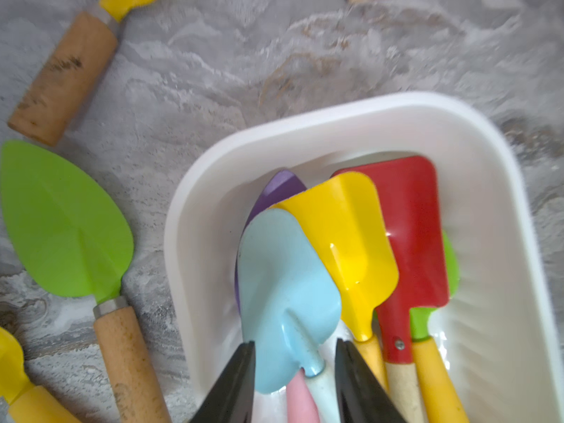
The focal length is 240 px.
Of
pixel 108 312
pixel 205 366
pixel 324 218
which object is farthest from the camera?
pixel 108 312

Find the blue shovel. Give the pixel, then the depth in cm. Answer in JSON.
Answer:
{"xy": [285, 286], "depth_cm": 12.6}

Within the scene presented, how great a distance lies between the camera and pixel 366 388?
6.5cm

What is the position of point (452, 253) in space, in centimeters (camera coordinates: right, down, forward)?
(10.9, 2.5, 14.5)

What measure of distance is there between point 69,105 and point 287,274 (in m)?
0.164

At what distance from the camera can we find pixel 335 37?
16.8cm

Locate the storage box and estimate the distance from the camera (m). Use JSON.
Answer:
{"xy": [366, 106], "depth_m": 0.100}

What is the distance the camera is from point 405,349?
13.6 centimetres

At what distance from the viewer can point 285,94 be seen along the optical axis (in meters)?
0.168

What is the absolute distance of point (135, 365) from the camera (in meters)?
0.145

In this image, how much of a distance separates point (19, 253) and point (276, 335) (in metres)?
0.174

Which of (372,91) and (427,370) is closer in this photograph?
(427,370)

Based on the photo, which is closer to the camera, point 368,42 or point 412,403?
point 412,403

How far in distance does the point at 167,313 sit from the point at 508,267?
0.208 m

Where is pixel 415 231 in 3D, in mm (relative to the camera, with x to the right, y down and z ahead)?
(78, 11, 134)

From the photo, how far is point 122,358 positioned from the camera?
144 mm

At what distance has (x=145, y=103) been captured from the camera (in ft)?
0.561

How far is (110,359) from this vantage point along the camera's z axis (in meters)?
0.145

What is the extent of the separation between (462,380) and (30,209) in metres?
0.303
